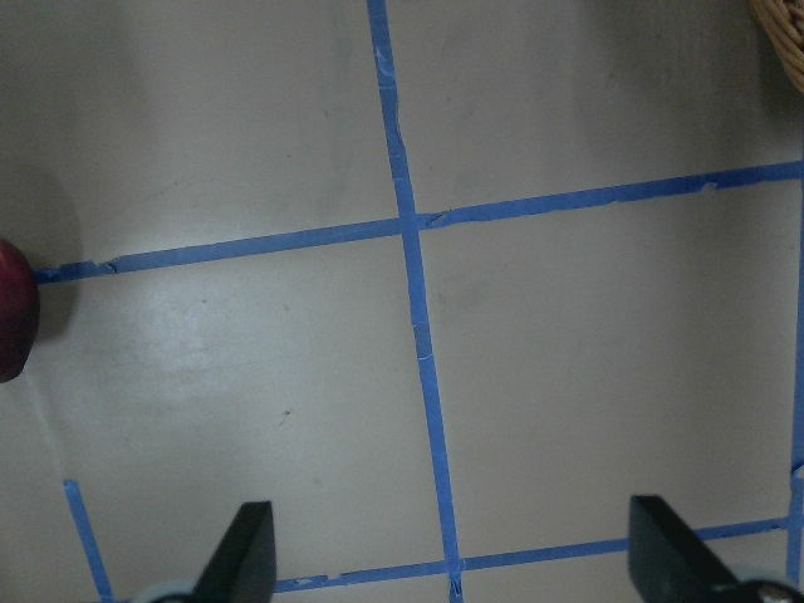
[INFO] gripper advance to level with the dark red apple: 17 centimetres
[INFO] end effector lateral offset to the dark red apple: Left by 23 centimetres
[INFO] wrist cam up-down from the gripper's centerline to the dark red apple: Up by 5 centimetres
